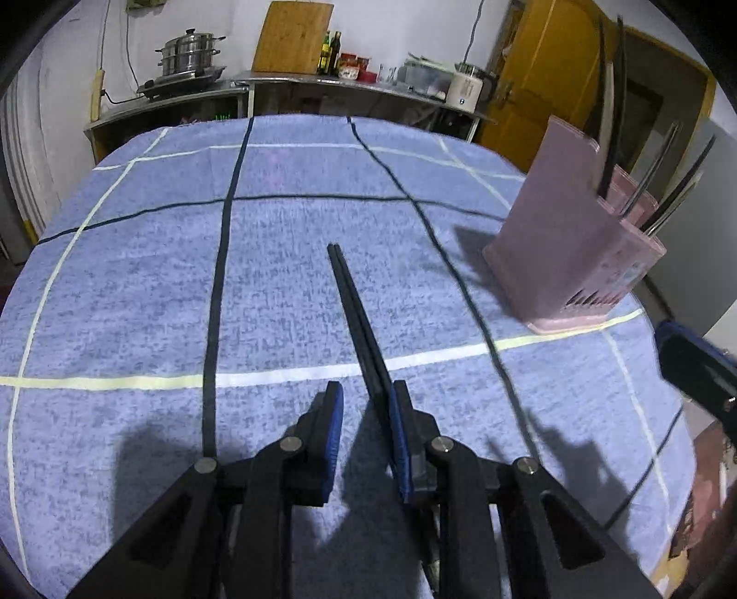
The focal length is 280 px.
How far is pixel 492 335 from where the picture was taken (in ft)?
0.564

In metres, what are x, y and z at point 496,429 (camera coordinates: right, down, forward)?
(0.071, 0.061, 0.132)

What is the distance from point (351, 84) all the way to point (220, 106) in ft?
1.697

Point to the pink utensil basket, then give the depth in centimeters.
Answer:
(567, 258), 14.8 centimeters

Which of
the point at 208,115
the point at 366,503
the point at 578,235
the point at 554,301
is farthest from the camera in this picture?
the point at 208,115

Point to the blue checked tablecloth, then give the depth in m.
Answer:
(138, 286), 0.138 m

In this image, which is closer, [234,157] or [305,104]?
[234,157]

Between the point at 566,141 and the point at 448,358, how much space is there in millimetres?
167

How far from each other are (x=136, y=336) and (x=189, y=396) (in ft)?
0.172

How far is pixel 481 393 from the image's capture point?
14.5cm

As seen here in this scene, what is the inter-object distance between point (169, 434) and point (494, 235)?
30.1 cm

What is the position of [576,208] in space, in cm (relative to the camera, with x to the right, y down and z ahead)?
(13.5, -6.8, 13.2)

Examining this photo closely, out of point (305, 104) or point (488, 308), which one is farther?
point (305, 104)

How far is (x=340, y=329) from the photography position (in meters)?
0.153

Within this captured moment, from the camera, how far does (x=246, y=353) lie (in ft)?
0.436

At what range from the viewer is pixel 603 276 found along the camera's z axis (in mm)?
148

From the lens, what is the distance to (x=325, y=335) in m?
0.149

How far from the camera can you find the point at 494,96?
3.189 feet

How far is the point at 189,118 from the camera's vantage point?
30.31 inches
